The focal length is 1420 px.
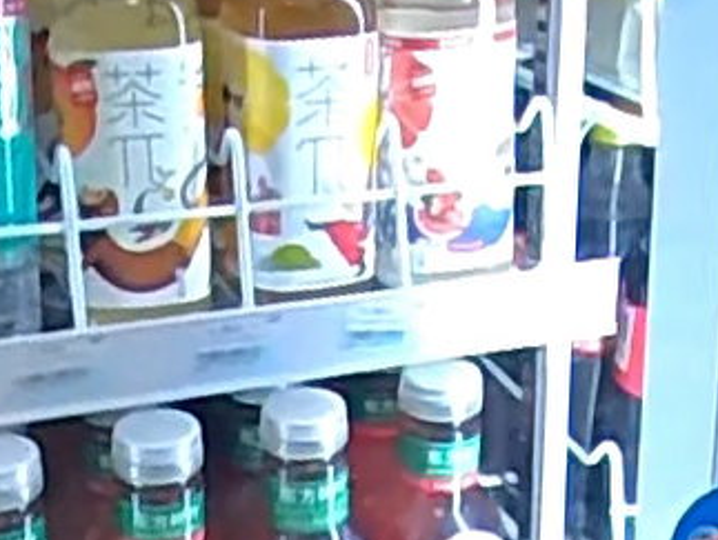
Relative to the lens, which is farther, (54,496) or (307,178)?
(54,496)

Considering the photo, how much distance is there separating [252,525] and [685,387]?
227 millimetres

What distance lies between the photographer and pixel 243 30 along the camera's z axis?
59.8cm

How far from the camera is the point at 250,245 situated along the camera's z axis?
2.021 ft

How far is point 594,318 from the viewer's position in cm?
65.2

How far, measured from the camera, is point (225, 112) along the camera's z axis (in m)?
0.63

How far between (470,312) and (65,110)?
7.70 inches

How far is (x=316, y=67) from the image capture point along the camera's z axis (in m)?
0.59

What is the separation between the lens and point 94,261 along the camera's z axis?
59.8cm

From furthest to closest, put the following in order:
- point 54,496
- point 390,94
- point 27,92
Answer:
point 54,496
point 390,94
point 27,92

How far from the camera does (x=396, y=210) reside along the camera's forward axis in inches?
25.37

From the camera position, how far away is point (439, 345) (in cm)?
63.4

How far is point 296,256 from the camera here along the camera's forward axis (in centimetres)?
62.6

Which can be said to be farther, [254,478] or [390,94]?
[254,478]

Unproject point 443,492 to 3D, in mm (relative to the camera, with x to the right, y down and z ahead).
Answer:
(42, 110, 705)

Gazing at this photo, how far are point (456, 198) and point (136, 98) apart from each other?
0.514 feet

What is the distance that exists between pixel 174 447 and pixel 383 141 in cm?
16.7

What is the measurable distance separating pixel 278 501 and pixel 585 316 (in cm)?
16.7

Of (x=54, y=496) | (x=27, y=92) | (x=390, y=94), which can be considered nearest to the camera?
(x=27, y=92)

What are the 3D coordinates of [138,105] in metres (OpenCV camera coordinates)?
(-0.090, -0.067, 0.578)

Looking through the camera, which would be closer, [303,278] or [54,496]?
[303,278]

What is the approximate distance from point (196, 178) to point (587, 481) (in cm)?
31.8

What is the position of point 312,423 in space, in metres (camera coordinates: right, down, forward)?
(-0.022, 0.072, 0.662)
